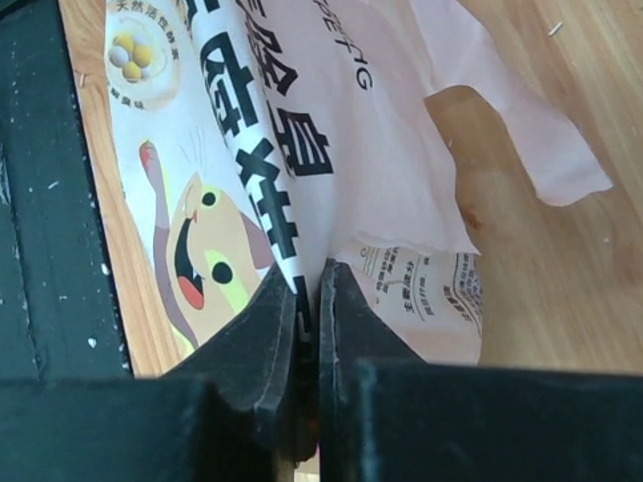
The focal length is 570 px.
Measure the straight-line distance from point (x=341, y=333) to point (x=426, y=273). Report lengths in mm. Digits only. 87
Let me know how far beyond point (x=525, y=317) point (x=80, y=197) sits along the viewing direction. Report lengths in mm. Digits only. 93
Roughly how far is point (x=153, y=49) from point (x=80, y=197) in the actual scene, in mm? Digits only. 197
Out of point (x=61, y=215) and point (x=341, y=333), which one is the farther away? point (x=61, y=215)
